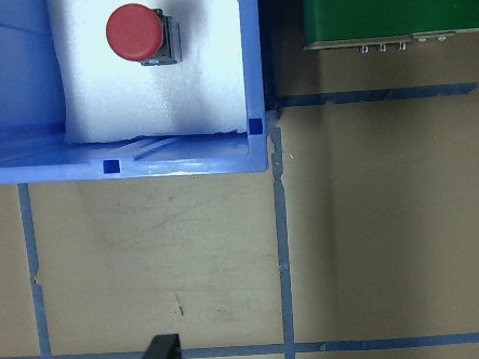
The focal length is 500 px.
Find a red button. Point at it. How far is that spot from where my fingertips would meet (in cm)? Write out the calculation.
Where the fingertips would meet: at (330, 345), depth ≈ 16.0 cm
Red button: at (133, 26), depth ≈ 35.0 cm
Ahead = object depth - fingertip depth = 35.0 - 16.0 = 19.0 cm
Right of the fingertips ≈ -12.4 cm
Down from the fingertips ≈ -15.5 cm
Distance = sqrt(ahead^2 + right^2 + down^2) = sqrt(19.0^2 + (-12.4)^2 + (-15.5)^2) = 27.5 cm
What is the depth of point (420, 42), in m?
0.438
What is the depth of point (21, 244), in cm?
47.2
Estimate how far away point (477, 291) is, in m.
0.472
